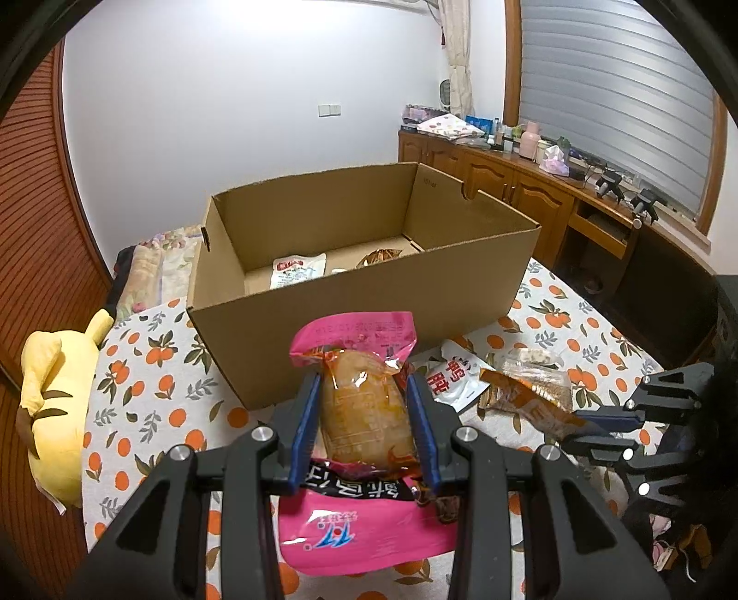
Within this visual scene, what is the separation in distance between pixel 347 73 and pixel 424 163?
913mm

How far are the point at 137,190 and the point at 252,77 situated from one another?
3.588ft

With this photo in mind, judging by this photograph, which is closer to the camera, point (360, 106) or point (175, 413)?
point (175, 413)

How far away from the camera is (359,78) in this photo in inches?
62.48

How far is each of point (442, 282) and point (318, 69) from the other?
2070 millimetres

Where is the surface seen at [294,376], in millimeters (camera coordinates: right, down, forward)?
(-57, 55, 215)

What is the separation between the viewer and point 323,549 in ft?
0.203

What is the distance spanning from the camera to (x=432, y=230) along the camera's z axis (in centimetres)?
38.8

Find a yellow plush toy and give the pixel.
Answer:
(56, 397)

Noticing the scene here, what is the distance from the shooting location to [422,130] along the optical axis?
1.646 m

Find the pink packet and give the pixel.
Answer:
(360, 416)

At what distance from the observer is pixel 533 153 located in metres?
1.279

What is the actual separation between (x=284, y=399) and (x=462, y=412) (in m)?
0.155

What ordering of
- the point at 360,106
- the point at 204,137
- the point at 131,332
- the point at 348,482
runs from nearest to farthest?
the point at 348,482, the point at 131,332, the point at 204,137, the point at 360,106

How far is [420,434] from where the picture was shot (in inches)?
3.41

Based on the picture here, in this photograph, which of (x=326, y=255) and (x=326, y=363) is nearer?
(x=326, y=363)

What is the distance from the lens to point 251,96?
1.377 meters

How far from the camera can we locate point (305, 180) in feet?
1.120

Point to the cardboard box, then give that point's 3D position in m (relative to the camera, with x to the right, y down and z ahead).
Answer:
(365, 288), at (-0.001, -0.011, 0.183)

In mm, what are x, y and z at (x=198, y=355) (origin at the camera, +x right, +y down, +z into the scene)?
(-184, 53, 266)
